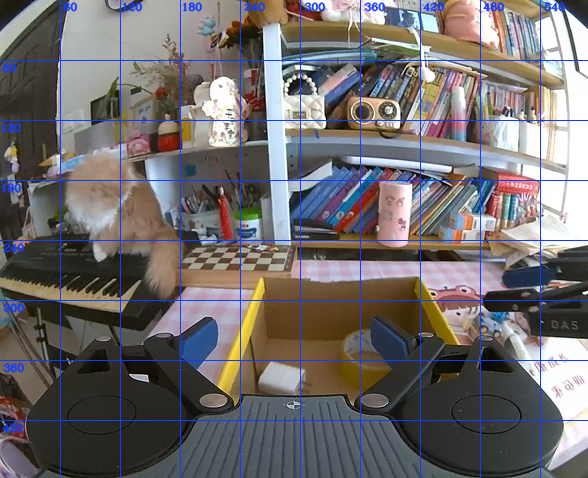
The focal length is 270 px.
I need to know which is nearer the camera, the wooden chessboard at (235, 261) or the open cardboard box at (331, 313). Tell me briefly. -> The open cardboard box is closer.
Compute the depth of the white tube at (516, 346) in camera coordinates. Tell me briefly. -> Depth: 31.6cm.
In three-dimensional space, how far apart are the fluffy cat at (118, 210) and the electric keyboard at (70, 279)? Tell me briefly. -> Close to 26.2cm.
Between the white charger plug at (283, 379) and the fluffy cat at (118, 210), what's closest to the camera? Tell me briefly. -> The nearer one is the white charger plug.
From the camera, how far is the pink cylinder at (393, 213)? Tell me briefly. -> That's 64.5cm.
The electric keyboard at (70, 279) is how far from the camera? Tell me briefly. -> It's about 57.8cm away.
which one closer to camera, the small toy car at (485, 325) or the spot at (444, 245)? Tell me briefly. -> The small toy car at (485, 325) is in front.
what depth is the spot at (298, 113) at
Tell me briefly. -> Around 59.2cm.
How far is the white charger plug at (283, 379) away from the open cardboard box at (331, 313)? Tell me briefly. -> Best guess: 12.7cm.
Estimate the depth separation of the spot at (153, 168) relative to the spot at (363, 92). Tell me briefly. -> That's about 13.8cm.
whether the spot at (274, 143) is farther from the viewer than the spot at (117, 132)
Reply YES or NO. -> NO
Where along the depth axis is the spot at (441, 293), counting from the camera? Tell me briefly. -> Close to 53.2cm.
